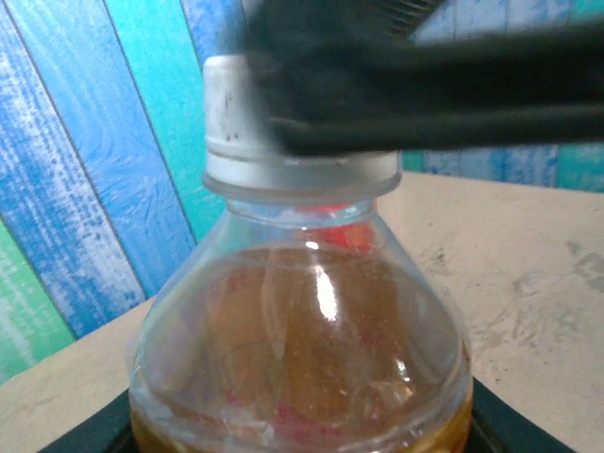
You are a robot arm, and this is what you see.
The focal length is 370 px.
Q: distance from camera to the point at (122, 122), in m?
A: approximately 0.453 m
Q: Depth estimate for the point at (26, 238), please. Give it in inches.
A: approximately 16.0 in
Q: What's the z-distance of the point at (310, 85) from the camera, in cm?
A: approximately 4.8 cm
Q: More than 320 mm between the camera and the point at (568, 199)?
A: yes
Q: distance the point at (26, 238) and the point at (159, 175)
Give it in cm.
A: approximately 16.6 cm
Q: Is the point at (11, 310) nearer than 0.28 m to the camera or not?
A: no
